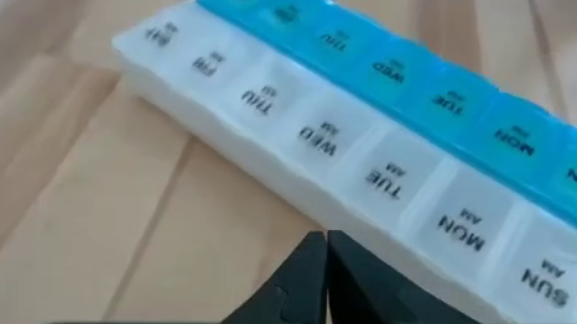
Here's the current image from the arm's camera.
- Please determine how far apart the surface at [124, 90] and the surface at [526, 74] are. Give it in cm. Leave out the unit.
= 21.4
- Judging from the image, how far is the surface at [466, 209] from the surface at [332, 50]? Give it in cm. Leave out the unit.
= 8.5
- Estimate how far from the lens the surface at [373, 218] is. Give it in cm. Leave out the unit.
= 12.9
